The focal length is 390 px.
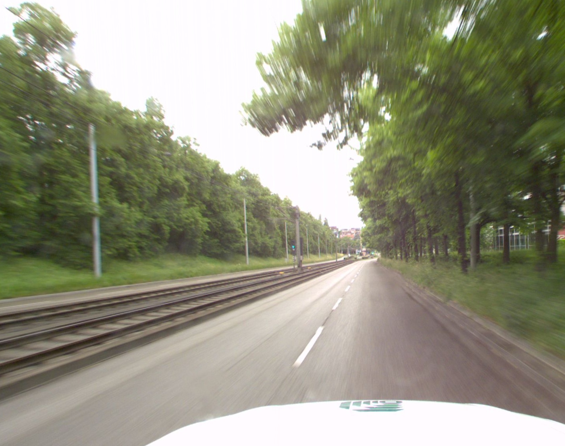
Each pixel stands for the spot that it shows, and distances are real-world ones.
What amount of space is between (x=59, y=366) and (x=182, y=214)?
39.2 m

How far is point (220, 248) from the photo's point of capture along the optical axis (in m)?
58.7

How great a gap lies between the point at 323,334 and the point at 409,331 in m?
1.73

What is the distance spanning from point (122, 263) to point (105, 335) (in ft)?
98.1

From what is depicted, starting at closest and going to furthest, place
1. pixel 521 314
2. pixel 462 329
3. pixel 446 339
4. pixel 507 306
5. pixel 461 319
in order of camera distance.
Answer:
pixel 521 314
pixel 507 306
pixel 446 339
pixel 462 329
pixel 461 319

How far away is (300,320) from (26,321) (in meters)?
7.12

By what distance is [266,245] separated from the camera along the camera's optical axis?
78.0 m

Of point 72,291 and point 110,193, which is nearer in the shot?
point 72,291

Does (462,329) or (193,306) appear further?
(193,306)

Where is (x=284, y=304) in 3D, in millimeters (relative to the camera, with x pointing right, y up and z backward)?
(133, -2683, -12828)

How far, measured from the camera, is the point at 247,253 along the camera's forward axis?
211ft

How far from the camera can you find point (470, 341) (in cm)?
613

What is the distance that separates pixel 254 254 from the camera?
7775cm

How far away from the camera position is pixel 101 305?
1584 centimetres

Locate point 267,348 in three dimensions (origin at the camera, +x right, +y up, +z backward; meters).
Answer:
(-0.22, -2.14, -6.74)

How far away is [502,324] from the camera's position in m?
6.11

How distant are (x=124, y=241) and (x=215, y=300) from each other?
806 inches

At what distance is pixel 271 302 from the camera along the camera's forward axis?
1361 centimetres

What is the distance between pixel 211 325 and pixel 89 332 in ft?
8.65

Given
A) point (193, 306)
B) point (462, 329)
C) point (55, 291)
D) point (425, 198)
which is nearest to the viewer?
point (462, 329)

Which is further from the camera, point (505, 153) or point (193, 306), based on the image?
point (193, 306)

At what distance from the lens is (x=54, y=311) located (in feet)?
46.9

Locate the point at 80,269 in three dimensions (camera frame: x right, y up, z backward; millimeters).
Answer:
(-13792, -3430, -30936)
